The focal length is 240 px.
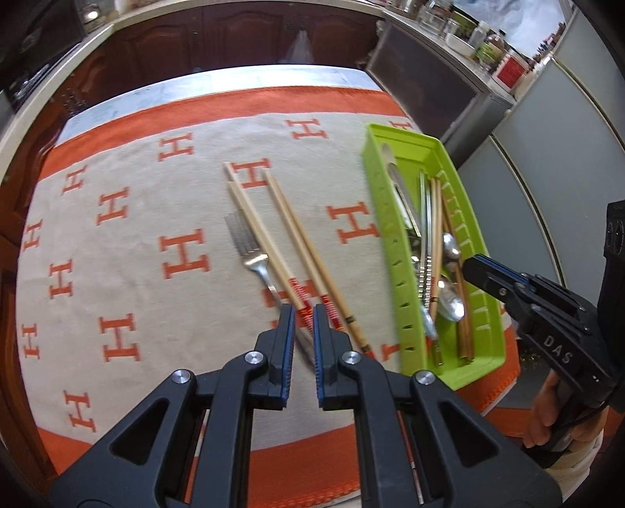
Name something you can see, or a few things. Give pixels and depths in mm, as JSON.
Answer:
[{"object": "green utensil tray", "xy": [406, 251], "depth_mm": 194}, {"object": "fork", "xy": [254, 257], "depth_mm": 215}]

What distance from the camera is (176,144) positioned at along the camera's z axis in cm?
25.6

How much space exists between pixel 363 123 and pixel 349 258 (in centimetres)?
22.5

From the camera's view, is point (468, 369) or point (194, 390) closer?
point (194, 390)

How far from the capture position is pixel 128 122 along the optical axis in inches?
10.31

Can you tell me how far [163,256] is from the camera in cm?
20.1

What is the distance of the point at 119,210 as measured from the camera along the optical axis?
209mm

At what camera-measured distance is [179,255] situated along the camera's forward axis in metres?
0.205

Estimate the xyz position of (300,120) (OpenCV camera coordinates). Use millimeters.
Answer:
(-7, -174, 303)

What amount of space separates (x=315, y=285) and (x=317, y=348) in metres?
0.128

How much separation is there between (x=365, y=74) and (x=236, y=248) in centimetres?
47.6

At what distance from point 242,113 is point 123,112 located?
0.231 meters

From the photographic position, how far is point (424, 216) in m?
0.255

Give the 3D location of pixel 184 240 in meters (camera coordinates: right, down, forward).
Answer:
(-0.117, -0.005, 0.212)

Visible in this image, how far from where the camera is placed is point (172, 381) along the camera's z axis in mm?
61

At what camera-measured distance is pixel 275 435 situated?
15.6 centimetres

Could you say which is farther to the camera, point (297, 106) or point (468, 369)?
point (297, 106)

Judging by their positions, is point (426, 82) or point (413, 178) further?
point (426, 82)
